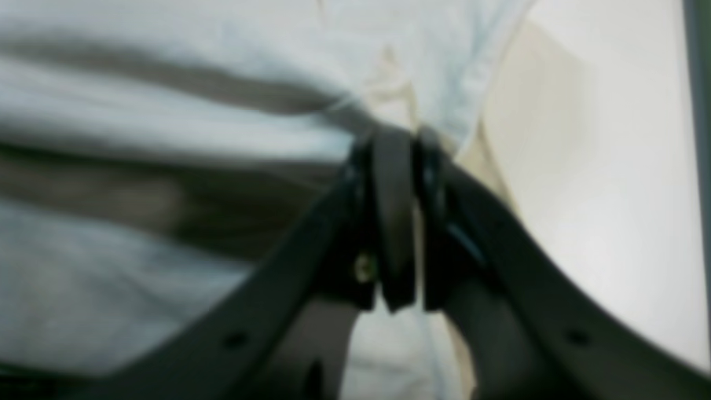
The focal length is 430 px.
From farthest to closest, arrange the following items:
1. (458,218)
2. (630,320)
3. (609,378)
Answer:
(630,320) → (458,218) → (609,378)

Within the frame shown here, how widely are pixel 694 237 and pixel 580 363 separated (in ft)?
0.605

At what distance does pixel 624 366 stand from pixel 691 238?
0.180 metres

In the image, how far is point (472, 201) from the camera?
8.7 cm

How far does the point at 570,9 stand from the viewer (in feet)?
0.667

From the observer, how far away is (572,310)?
0.195 feet

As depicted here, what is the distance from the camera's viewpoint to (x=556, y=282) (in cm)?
6.5

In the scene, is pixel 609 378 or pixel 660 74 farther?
pixel 660 74

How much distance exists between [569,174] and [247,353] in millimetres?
174

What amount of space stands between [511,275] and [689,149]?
7.39 inches

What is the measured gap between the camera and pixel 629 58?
0.199m

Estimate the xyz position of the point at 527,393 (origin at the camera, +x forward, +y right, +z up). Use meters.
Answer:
(0.060, 0.025, -0.028)

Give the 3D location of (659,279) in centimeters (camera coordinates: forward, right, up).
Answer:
(17.8, 13.7, -3.6)

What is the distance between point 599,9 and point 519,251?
0.636 feet

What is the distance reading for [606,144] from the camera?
190 mm

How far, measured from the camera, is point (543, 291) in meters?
0.064

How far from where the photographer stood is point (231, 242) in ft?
0.540

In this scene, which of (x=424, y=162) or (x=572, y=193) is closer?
(x=424, y=162)

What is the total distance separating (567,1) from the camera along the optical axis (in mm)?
204

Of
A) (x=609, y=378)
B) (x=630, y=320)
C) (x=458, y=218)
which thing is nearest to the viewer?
(x=609, y=378)

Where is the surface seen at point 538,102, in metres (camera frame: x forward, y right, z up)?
(0.193, 0.087, 0.046)

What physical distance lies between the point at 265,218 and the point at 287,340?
0.104 m
